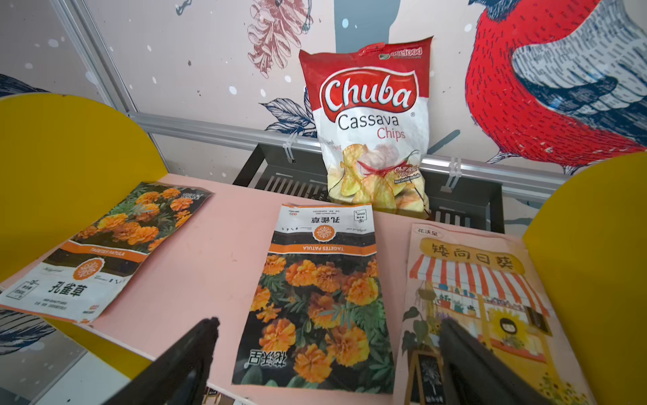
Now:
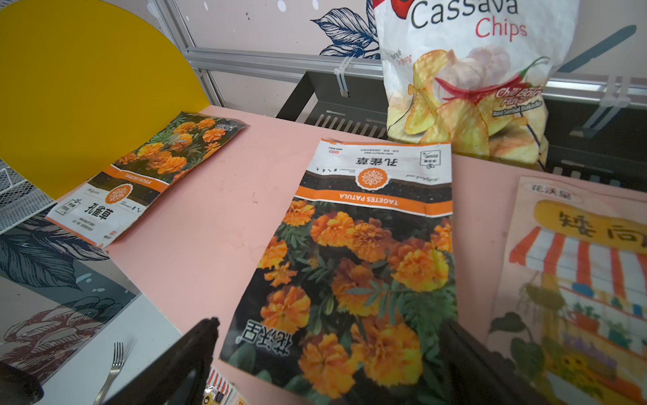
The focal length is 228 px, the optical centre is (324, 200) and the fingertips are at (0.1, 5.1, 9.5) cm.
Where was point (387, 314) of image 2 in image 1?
[346, 323]
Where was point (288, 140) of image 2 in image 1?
[253, 206]
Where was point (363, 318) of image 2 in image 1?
[331, 329]
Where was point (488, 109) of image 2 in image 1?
[391, 179]
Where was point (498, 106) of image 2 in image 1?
[397, 177]
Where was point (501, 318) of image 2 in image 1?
[408, 311]
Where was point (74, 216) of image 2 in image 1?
[36, 298]
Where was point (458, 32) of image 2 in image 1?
[367, 134]
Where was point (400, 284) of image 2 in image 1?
[351, 302]
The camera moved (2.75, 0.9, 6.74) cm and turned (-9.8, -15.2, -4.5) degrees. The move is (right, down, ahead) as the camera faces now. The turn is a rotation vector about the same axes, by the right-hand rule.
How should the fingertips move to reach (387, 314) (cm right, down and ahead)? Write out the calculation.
Match in image 1: (346, 323)
Lens distortion: small, but non-square pixels can throw off triangulation
Estimated depth ≈ 11.3 cm
Right of the camera ≈ 3.1 cm
Down from the camera ≈ 5.3 cm
From the fingertips = (right, down, depth) − fingertips = (3.1, 5.3, 11.3) − (0.1, 5.1, 9.5) = (3.0, 0.2, 1.8) cm
Between the fingers? no
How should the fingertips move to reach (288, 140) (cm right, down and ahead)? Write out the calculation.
Match in image 1: (253, 206)
Lens distortion: small
With the camera's turn undone = (253, 206) rotated by (9.8, 15.2, 4.5) degrees = (317, 164)
Parallax in x = 317 − 288 = 29 px
Pixels from centre = 317 − 324 = -7 px
Depth = (focal length × move right − pixels from centre × move ahead) / parallax = (228 × 2.75 − (-7) × 6.74) / 29 = (627 − (-47.18)) / 29 = 674.18 / 29 = 23.2 cm
Right of the camera ≈ -3.7 cm
Down from the camera ≈ -5.6 cm
From the fingertips = (right, down, depth) − fingertips = (-3.7, -5.6, 23.2) − (0.1, 5.1, 9.5) = (-3.8, -10.7, 13.7) cm
Between the fingers? no
